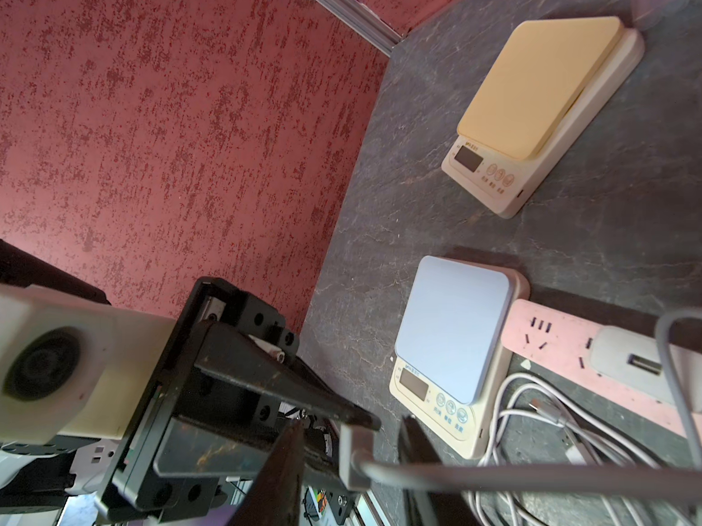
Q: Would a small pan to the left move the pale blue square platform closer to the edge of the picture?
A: yes
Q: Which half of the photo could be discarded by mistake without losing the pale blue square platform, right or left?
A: left
